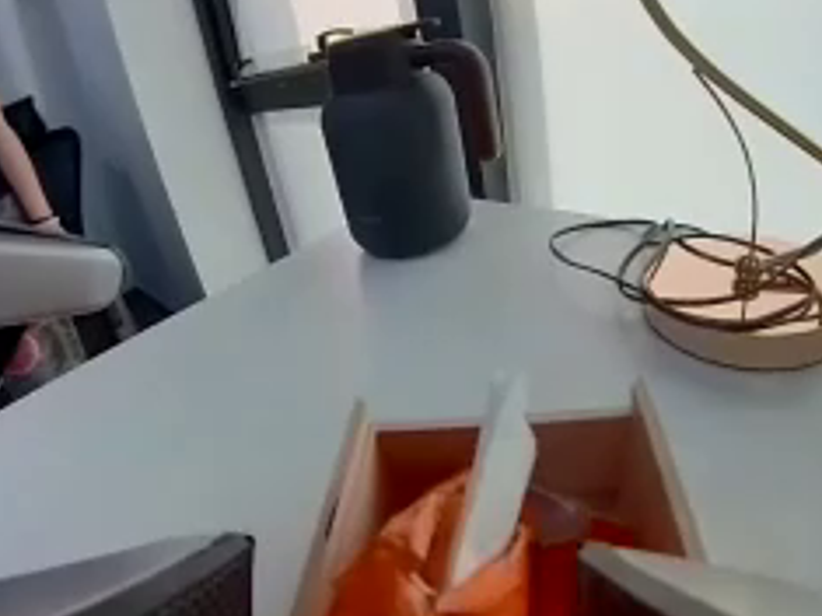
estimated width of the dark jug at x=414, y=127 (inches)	6.4
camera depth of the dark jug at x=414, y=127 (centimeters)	47.0
